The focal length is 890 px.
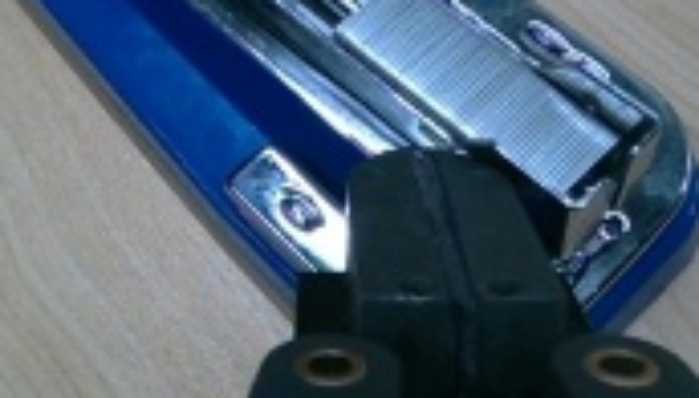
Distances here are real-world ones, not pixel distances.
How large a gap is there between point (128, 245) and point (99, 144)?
0.77 inches

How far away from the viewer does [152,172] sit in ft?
0.47

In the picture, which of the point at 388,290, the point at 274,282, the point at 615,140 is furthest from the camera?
the point at 274,282

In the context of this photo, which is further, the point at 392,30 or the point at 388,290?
the point at 392,30

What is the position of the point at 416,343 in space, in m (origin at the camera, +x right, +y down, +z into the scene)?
(0.006, 0.012, 0.075)

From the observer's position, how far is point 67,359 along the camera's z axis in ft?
0.42

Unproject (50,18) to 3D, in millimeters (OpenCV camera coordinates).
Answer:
(-51, -31, 148)

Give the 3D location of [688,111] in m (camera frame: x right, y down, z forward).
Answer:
(0.054, -0.014, 0.140)

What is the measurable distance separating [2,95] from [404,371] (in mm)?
105

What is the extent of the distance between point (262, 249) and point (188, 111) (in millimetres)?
25

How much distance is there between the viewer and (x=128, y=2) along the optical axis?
144mm

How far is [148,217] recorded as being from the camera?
0.14m

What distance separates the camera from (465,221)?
83 mm

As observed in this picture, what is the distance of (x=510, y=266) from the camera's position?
0.08 m

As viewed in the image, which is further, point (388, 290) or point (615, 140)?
point (615, 140)

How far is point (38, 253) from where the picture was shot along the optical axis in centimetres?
13.8

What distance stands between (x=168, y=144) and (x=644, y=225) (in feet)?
0.23

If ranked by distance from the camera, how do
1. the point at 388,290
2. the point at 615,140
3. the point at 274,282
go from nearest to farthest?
the point at 388,290 → the point at 615,140 → the point at 274,282

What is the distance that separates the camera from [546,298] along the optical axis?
0.07 m

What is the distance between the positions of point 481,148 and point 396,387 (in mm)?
31

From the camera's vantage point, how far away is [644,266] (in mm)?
121

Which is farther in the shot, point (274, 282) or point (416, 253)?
point (274, 282)

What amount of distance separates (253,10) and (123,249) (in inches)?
1.67
